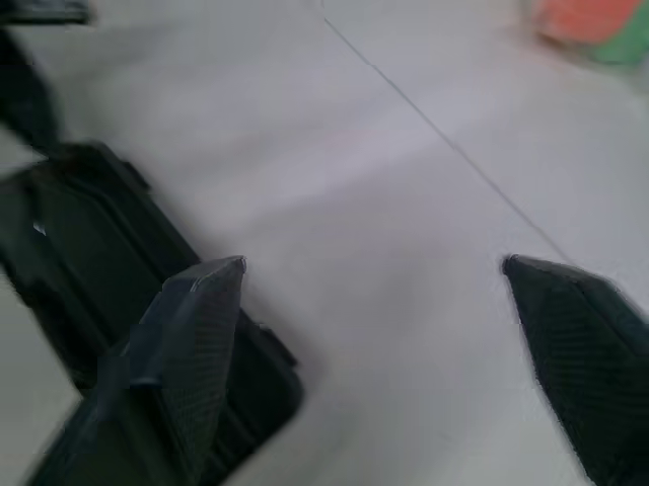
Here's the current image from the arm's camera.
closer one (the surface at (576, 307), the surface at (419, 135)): the surface at (576, 307)
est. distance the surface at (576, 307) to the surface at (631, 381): 1.5 centimetres
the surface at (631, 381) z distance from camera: 6.0 centimetres
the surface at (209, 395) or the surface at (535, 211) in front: the surface at (209, 395)
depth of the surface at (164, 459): 6.3 centimetres
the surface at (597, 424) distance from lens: 6.7 centimetres
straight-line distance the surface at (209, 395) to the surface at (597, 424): 6.8 centimetres
